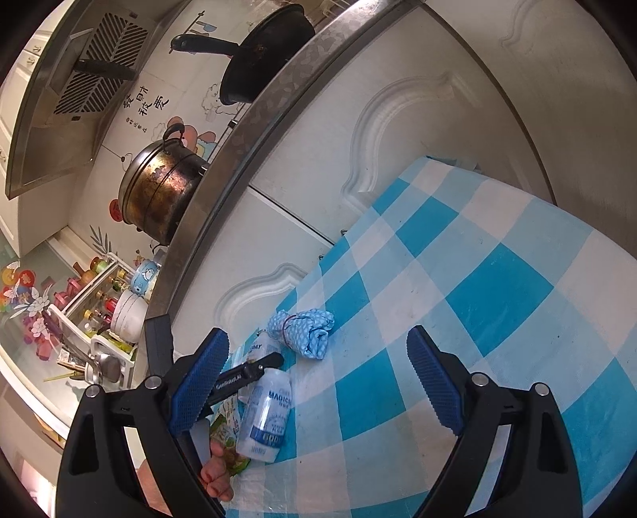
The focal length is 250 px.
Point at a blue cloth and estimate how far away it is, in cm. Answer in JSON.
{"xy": [301, 331], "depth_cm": 22.9}
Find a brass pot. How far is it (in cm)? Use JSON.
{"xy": [158, 186], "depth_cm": 44.7}
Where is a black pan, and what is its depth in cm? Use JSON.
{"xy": [251, 67], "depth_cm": 35.5}
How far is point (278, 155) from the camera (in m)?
0.303
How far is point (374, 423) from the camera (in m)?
0.134
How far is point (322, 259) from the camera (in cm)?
36.6
